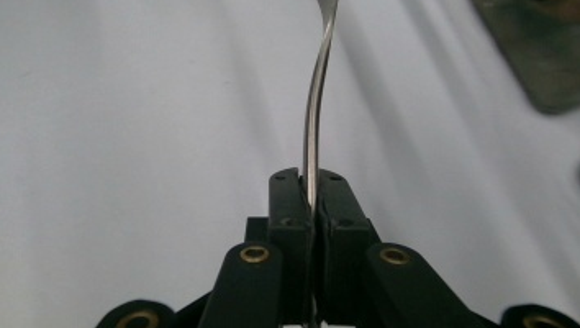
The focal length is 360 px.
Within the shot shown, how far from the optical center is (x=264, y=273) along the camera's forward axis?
0.07 meters

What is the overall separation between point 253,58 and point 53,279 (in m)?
0.13

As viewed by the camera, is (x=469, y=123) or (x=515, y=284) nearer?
(x=515, y=284)

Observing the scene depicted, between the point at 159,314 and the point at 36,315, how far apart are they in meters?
0.12

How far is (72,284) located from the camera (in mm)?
140

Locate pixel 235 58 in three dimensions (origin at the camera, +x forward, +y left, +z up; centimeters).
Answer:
(17.4, 2.7, 5.2)

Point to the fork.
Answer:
[321,72]

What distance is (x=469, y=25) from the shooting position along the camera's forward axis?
0.589ft

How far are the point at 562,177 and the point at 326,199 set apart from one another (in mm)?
126

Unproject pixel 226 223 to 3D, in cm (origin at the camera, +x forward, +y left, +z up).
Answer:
(14.8, 2.7, -2.5)

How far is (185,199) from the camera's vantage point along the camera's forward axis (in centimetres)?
15.2

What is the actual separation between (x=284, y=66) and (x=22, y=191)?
134mm

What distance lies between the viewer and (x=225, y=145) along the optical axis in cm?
16.0

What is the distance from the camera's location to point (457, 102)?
6.57 inches

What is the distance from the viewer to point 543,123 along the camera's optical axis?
0.16 m

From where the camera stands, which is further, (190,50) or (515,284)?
(190,50)

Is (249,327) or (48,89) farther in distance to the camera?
(48,89)

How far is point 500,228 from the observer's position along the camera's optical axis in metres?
0.15
